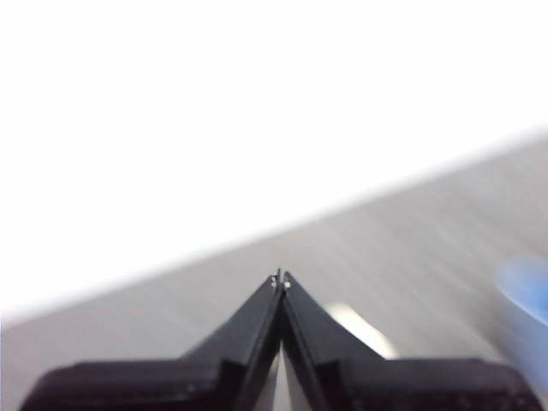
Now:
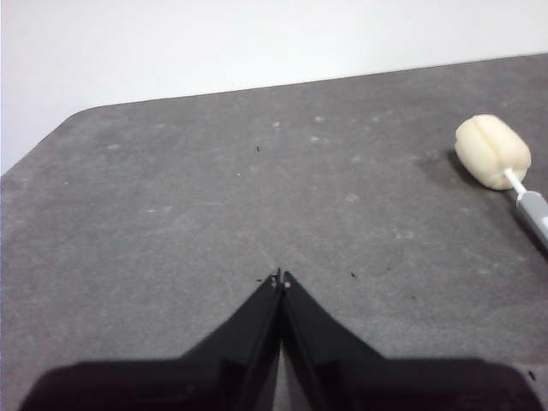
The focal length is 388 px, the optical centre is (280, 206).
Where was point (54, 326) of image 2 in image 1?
out of view
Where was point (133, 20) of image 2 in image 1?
[10, 240]
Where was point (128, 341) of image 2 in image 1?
out of view
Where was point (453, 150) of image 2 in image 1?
hidden
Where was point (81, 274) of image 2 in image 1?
out of view
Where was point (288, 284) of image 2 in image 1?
on the gripper
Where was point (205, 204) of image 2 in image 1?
out of view
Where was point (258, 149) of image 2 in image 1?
hidden
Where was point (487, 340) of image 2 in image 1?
out of view
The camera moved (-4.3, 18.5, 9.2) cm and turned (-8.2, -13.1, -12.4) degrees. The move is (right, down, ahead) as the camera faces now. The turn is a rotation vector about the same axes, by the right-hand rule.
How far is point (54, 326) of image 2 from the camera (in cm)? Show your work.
Match in image 1: out of view, so can't triangulate
Depth by eye ≈ 28.2 cm
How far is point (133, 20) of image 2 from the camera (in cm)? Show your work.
Match in image 1: (10, 240)
Lens distortion: small
With the camera's turn undone = (10, 240) rotated by (8.2, 13.1, 12.4) degrees = (128, 140)
Disparity in y = 140 − 20 = 120 px
Pixels from centre = 140 − 206 = -66 px
Depth = (focal length × move down − pixels from centre × move ahead) / disparity = (388 × 18.5 − (-66) × 9.2) / 120 = (7178 − (-607.2)) / 120 = 7785.2 / 120 = 64.9 cm
